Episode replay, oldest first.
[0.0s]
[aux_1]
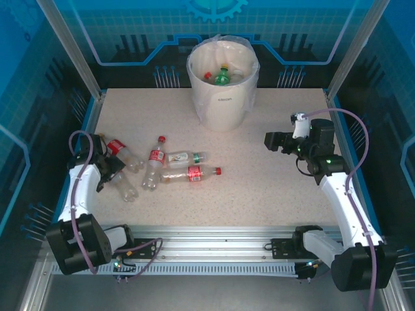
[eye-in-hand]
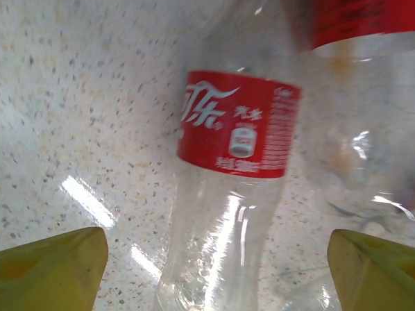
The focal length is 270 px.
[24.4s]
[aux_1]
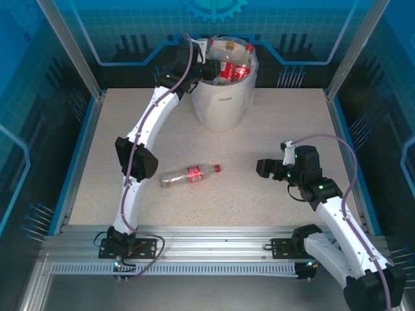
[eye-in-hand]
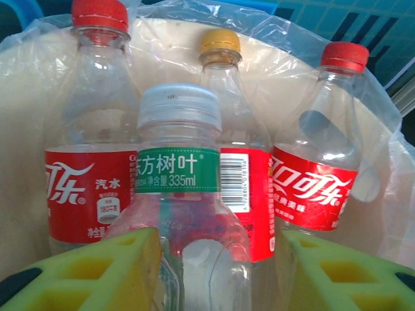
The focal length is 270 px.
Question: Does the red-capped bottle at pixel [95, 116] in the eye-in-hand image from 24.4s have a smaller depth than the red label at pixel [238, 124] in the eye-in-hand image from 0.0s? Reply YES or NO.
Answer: NO

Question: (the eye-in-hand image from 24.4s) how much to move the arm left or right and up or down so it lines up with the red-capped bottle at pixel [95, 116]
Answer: Left by 67 mm, then up by 19 mm

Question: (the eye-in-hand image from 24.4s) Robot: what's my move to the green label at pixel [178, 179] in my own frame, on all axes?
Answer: Left by 16 mm, then up by 10 mm, then forward by 23 mm

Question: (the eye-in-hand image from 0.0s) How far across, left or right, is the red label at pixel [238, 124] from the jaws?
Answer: Right by 9 mm

